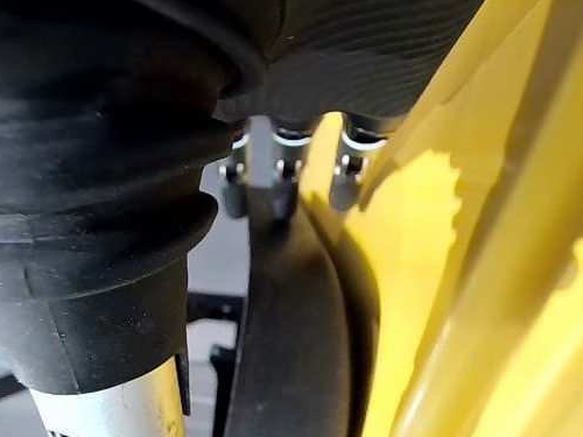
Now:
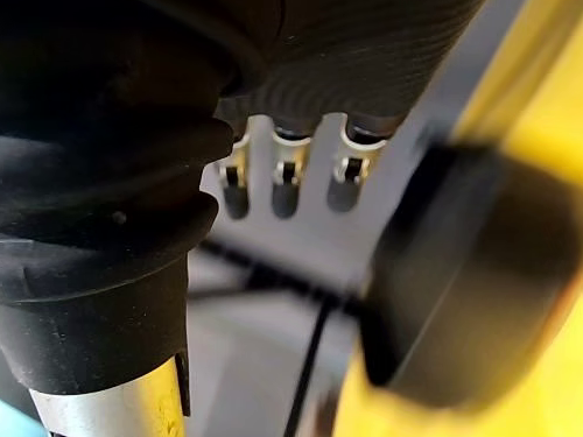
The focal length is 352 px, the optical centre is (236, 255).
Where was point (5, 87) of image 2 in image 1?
on the gripper
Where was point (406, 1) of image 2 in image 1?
on the gripper
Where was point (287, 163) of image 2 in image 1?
on the gripper
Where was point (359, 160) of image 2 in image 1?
on the gripper
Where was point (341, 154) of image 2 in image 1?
on the gripper
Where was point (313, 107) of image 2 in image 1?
on the gripper
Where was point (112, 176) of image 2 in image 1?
on the gripper
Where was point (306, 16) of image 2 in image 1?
on the gripper
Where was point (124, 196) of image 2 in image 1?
on the gripper
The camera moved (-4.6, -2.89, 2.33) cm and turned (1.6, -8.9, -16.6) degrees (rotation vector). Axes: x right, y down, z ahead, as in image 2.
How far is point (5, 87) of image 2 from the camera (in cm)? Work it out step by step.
In image 1: it moves with the camera, so can't triangulate
Depth ≈ 4.2 cm
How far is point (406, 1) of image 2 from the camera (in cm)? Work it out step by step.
In image 1: it moves with the camera, so can't triangulate
Depth ≈ 6.1 cm
